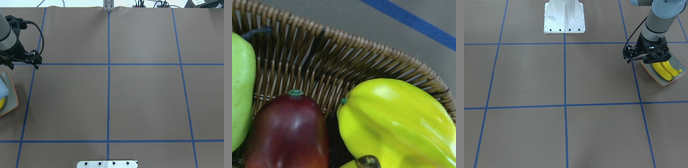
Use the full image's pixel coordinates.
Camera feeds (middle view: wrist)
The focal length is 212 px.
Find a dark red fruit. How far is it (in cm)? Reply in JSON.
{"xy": [287, 147], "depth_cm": 14.0}
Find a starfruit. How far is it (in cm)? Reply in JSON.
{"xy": [395, 133], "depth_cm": 13.9}
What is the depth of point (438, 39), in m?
0.20
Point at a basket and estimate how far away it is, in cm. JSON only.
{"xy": [303, 59], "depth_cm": 17.0}
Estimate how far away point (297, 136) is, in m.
0.14
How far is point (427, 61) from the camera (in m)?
0.20
